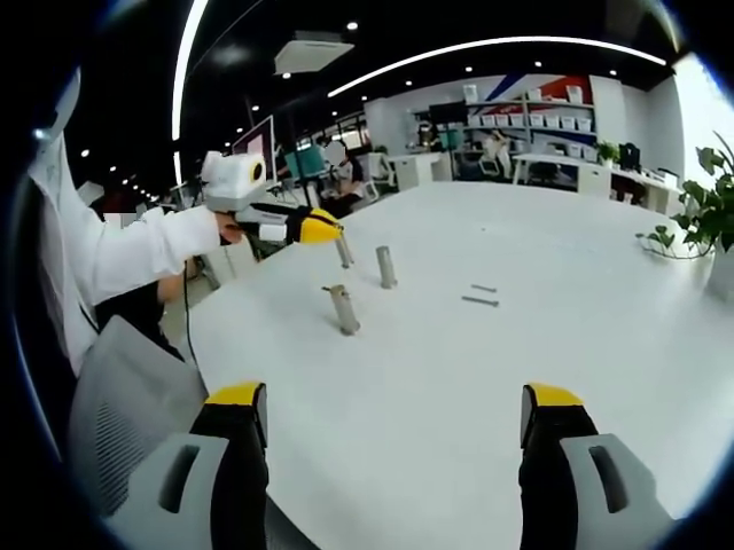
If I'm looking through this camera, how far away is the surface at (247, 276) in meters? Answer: 0.549
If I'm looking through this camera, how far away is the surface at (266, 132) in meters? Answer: 0.638
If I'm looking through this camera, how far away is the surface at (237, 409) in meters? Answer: 0.102
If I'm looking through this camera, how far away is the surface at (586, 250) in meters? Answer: 0.358
